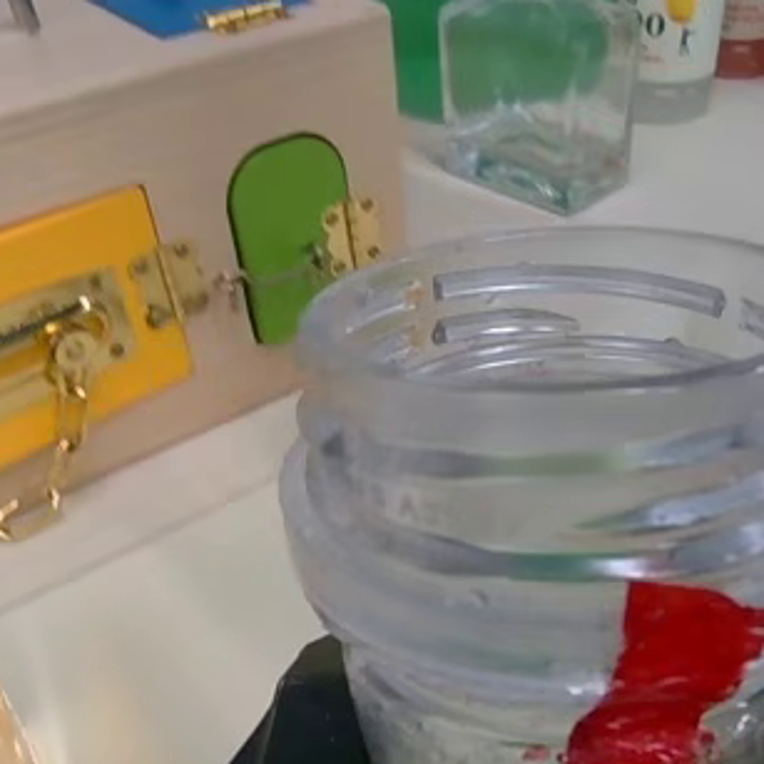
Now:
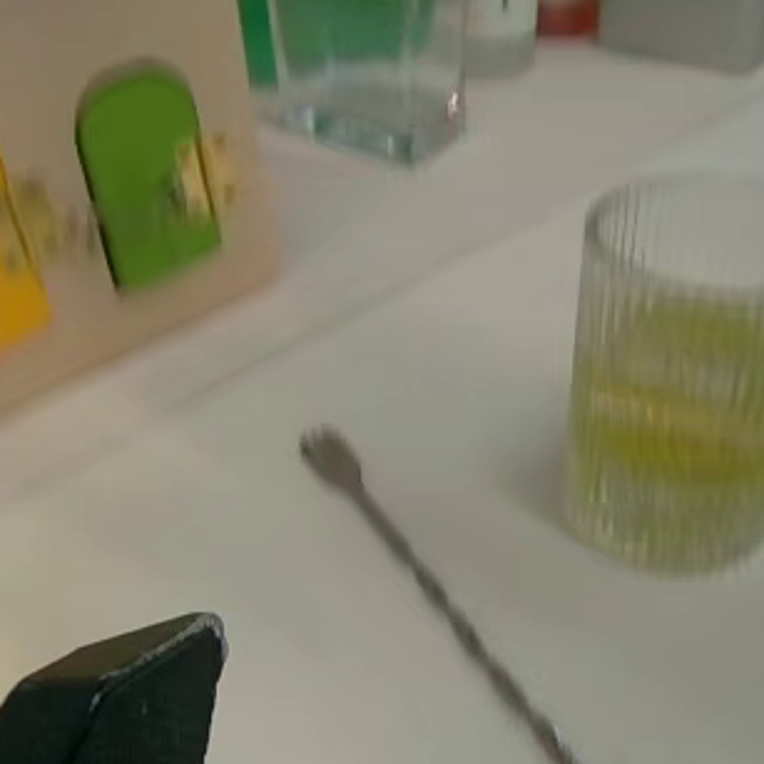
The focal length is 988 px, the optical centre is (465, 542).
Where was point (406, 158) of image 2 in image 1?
[564, 206]
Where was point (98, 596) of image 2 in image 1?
[204, 655]
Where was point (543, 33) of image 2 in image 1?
[723, 75]
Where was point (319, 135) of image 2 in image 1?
[480, 177]
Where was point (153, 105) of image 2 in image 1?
[304, 173]
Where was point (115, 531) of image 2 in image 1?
[229, 589]
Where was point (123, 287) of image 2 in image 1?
[262, 342]
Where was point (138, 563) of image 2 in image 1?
[245, 625]
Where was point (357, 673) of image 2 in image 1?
out of view
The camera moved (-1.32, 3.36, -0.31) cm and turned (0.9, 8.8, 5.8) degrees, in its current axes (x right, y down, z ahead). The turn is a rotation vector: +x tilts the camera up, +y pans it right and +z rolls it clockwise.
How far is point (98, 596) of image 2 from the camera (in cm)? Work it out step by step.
Same point in image 1: (204, 655)
Lens distortion: small
Corrected for the turn = (204, 655) rotated by (-0.9, -8.8, -5.8) degrees = (48, 713)
Disparity in y = 713 - 596 = 117 px
Pixels from centre = 713 - 542 = 171 px
Depth = (focal length * move down - pixels from centre * move ahead) / disparity = (988 * 3.36 - 171 * (-0.31)) / 117 = (3319.68 - (-53.01)) / 117 = 3372.69 / 117 = 28.8 cm
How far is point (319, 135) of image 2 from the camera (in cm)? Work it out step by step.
Same point in image 1: (480, 177)
Lens distortion: small
Corrected for the turn = (480, 177) rotated by (-0.9, -8.8, -5.8) degrees = (291, 198)
Disparity in y = 198 - 135 = 63 px
Pixels from centre = 198 - 542 = -344 px
Depth = (focal length * move down - pixels from centre * move ahead) / disparity = (988 * 3.36 - (-344) * (-0.31)) / 63 = (3319.68 - 106.64) / 63 = 3213.04 / 63 = 51.0 cm
